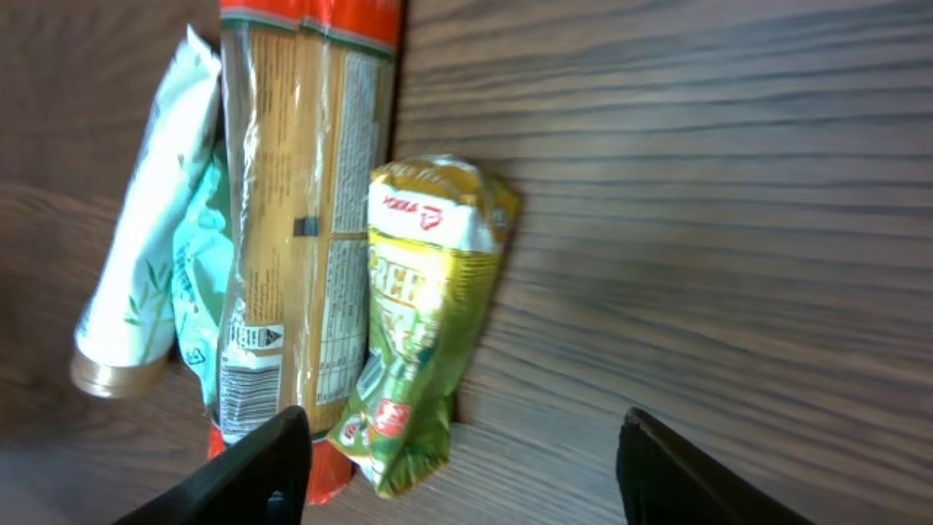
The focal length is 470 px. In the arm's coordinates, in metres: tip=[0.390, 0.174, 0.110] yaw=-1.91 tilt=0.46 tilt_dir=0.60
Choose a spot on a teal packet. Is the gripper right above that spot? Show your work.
Teal packet: at (201, 245)
Going straight down, the gripper lands at: (566, 301)
Error right in the image ≈ -0.169 m
Error up in the image ≈ 0.019 m
Image right, in the arm's axes = (cos(yaw), sin(yaw)) = (cos(-1.91), sin(-1.91)) = (-0.333, -0.943)
Image up, in the arm's axes = (-sin(yaw), cos(yaw)) = (0.943, -0.333)
Move = error right × image right + error up × image up = -0.169 × (-0.333, -0.943) + 0.019 × (0.943, -0.333) = (0.074, 0.153) m
New position = tip + move = (0.390, 0.174) + (0.074, 0.153) = (0.464, 0.327) m
Length of the move = √(0.074² + 0.153²) = 0.170 m
Lined up (within 0.02 m)? 0.170 ≥ 0.02, so no
